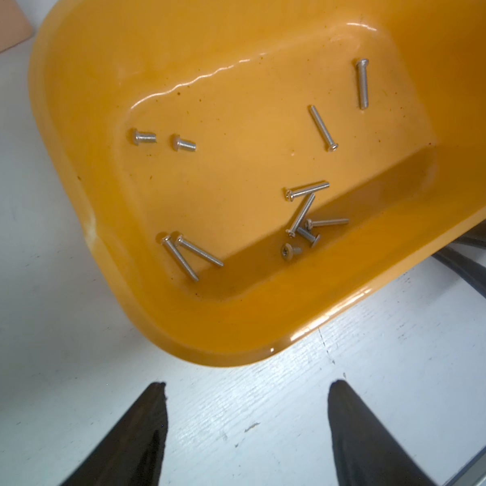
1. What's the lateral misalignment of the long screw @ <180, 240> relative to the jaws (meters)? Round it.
Left: 0.04 m.
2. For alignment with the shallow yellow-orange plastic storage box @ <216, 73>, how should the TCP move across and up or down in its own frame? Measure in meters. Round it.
Left: 0.02 m, then up: 0.10 m.
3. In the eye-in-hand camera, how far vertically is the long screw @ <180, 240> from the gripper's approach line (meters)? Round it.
Up: 0.01 m.
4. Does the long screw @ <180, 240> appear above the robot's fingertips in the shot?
Yes.
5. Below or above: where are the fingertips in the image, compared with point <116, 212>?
Below.
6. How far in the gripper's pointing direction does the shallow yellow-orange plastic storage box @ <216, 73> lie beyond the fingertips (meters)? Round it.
Around 0.15 m.
